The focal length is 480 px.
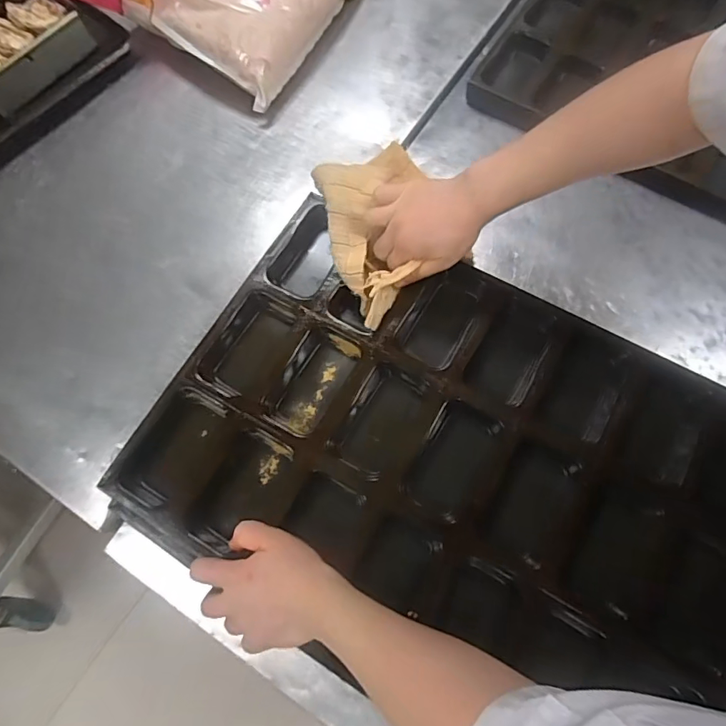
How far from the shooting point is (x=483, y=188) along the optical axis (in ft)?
1.374

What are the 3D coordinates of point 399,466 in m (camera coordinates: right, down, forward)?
(0.040, 0.106, 0.493)

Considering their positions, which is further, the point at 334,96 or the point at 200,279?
the point at 334,96

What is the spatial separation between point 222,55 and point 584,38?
0.542 metres

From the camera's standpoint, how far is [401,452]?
0.498 meters

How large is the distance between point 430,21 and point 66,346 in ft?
2.353

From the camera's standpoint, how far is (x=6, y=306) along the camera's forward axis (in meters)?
0.663

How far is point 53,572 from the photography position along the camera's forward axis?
1.383m

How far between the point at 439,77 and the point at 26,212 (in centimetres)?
61.6

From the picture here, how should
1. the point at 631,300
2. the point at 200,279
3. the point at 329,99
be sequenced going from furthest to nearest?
the point at 329,99 > the point at 200,279 > the point at 631,300

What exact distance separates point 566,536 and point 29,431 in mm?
629

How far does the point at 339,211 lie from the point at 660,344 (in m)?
0.423

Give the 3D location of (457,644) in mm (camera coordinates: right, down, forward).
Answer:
(70, 199, 338)

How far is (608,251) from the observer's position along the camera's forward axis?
61.5 centimetres

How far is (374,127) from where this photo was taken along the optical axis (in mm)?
711

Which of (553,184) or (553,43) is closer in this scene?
(553,184)

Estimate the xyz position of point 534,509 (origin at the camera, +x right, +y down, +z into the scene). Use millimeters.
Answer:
(172, 143, 460)

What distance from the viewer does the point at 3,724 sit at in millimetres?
1332

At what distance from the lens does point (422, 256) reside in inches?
18.98

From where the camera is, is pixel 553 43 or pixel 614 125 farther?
pixel 553 43

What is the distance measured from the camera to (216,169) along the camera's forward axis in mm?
712

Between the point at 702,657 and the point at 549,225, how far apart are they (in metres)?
0.509

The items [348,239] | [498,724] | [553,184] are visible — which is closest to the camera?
[498,724]
